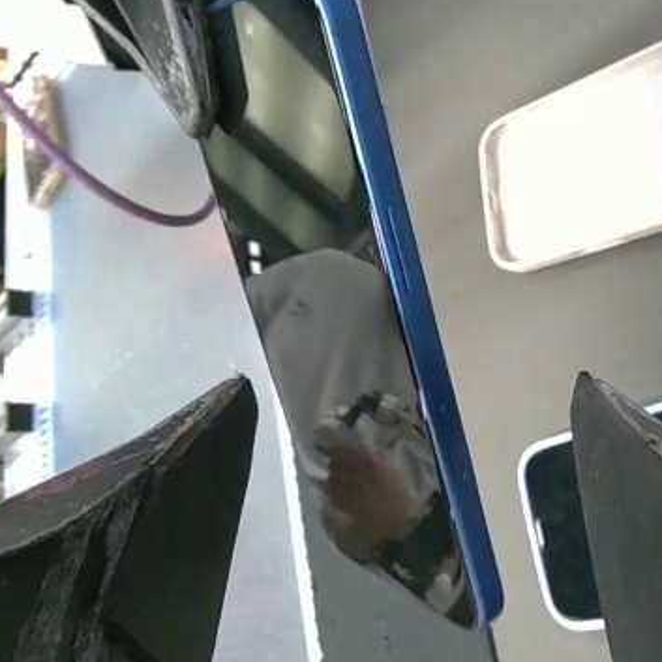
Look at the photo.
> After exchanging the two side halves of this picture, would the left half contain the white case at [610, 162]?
yes
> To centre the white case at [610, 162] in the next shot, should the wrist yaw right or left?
right
